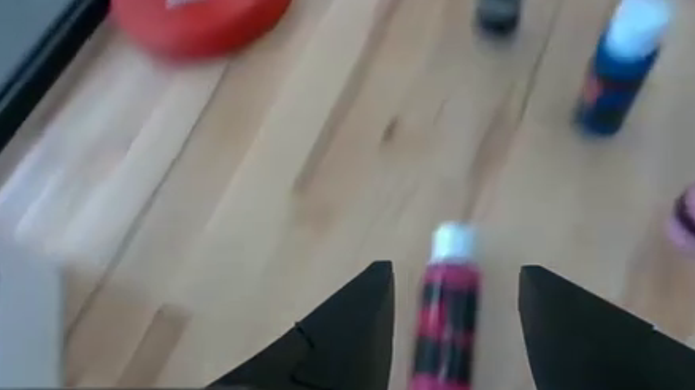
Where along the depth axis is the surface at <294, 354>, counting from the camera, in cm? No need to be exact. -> 7cm
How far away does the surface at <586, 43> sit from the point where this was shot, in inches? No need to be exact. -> 14in
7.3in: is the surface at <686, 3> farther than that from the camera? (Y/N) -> Y
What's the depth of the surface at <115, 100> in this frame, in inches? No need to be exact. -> 17in
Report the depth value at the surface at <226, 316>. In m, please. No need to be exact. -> 0.33m
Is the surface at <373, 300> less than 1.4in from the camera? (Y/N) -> N
